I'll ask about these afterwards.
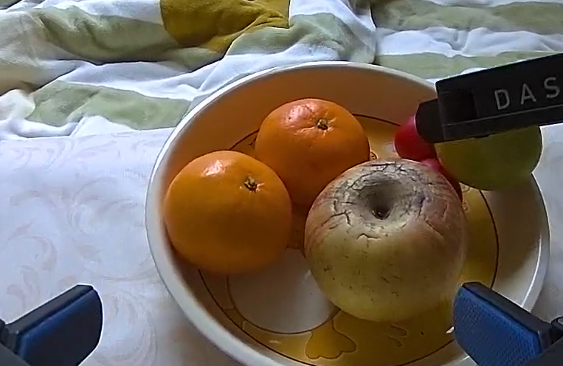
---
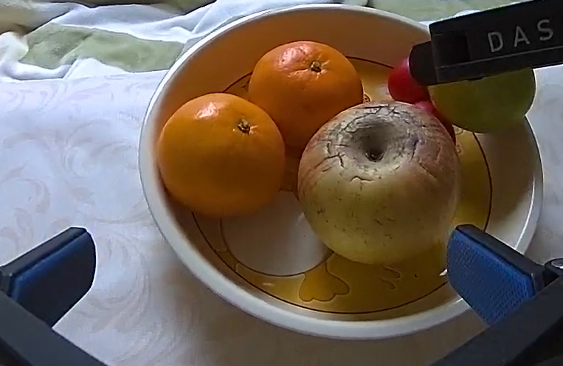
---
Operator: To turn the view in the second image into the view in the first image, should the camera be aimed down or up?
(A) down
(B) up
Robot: (B)
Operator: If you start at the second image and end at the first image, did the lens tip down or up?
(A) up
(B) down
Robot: (A)
